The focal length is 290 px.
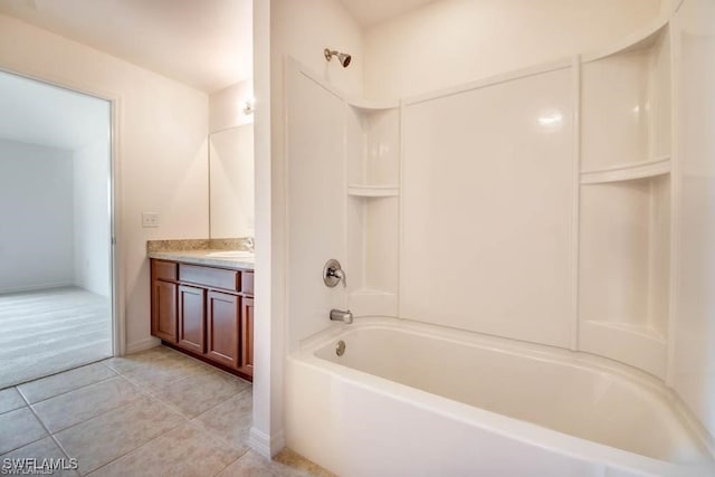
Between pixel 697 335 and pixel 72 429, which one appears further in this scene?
pixel 72 429

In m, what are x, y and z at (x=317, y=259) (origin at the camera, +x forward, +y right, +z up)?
(1.61, -0.22, -0.12)

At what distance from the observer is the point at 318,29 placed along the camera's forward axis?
1.62 meters

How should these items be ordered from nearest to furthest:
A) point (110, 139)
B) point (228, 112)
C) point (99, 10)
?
point (99, 10)
point (110, 139)
point (228, 112)

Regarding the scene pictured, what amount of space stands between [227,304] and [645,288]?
2.25m

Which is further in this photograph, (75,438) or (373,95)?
(373,95)

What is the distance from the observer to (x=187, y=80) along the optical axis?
2645 mm

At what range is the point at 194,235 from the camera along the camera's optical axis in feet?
9.22

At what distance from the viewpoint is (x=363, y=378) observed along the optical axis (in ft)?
3.92

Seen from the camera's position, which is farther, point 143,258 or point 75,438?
point 143,258

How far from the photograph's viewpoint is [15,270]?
4.44m

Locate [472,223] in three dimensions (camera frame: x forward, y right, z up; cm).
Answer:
(167, 65, 8)

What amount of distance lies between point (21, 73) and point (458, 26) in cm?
275

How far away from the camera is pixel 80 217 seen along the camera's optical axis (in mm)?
4844

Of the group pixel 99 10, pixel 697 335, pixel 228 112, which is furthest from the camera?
pixel 228 112

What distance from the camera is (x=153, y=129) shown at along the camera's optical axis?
2506mm

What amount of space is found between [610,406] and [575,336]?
0.29 m

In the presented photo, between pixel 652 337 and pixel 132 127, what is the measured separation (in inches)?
138

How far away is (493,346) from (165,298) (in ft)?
8.05

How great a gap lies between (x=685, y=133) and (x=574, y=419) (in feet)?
4.01

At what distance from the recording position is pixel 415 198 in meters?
1.85

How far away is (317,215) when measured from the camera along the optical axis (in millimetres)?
1592

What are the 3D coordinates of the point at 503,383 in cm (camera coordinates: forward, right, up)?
(152, 76, -75)
